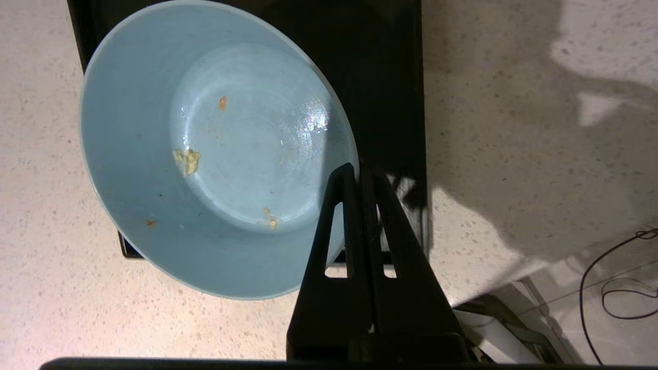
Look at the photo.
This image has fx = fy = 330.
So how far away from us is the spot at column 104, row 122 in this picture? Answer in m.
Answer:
0.159 m
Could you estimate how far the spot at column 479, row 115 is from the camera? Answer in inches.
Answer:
8.1 in
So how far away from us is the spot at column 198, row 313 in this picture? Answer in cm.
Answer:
29.8 cm
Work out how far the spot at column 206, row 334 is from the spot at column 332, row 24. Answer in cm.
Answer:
28.1 cm
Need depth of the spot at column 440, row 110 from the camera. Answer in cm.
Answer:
21.2 cm
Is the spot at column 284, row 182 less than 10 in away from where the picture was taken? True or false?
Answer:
true
